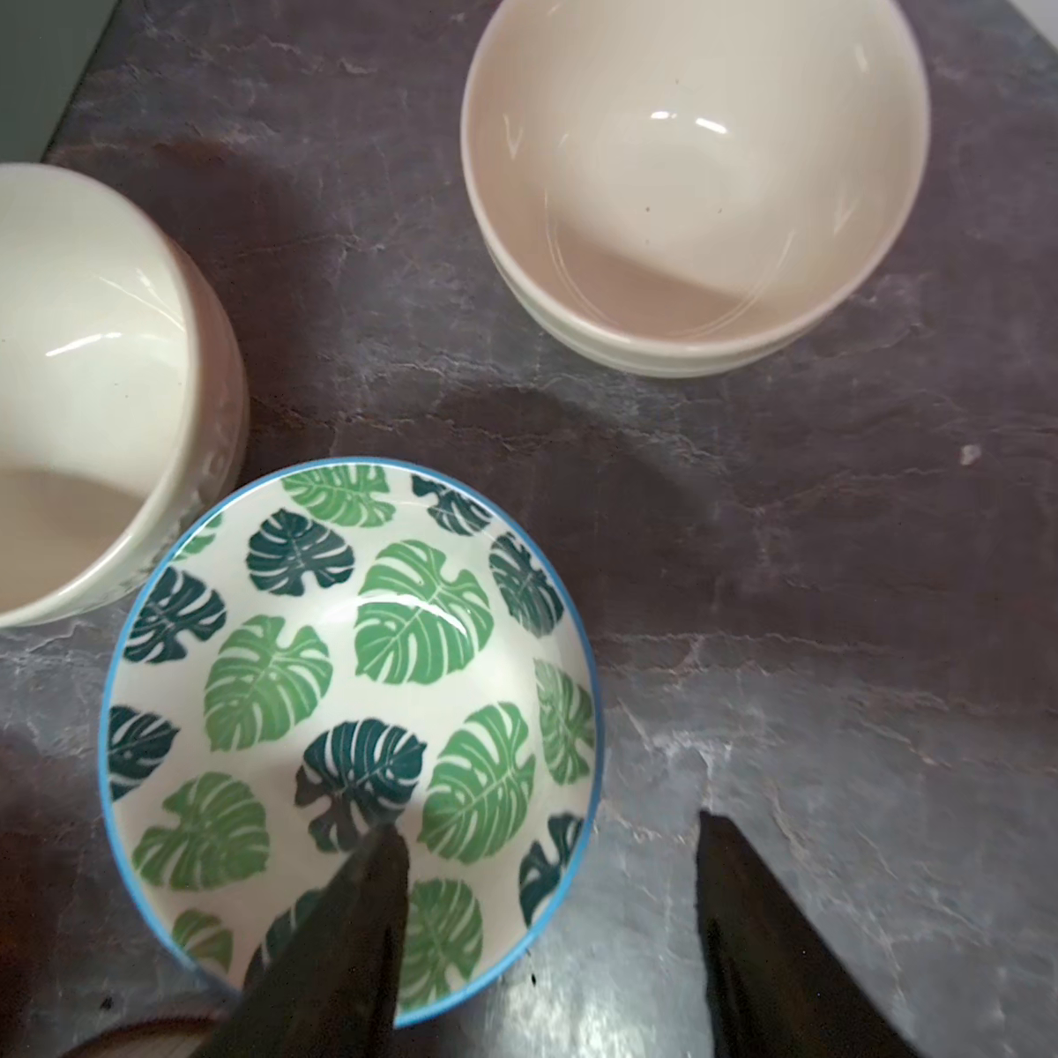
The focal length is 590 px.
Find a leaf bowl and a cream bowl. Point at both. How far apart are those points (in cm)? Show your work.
Leaf bowl: pixel (349, 677), depth ≈ 19.0 cm
Cream bowl: pixel (696, 145), depth ≈ 19.7 cm
Offset in the image plane ≈ 19.8 cm
Depth offset = 19.7 − 19.0 = 0.7 cm
Straight-line distance = √(offset in the image plane² + depth offset²) = √(19.8² + 0.7²) = 19.8 cm
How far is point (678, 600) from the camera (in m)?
0.193
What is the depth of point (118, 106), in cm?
22.9
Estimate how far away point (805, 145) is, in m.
0.174
